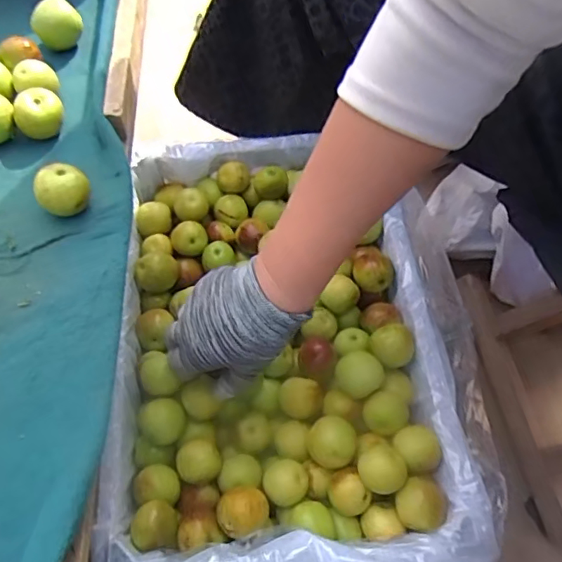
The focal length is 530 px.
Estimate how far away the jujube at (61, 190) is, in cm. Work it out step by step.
Edge pixels: (33, 189), (90, 189)
Actual size ≈ 4.0 cm
Size in pixels = 90 - 33 = 57 px
Depth = focal length · actual size / size in pixels = 530 · 4.0 / 57 = 37.2 cm
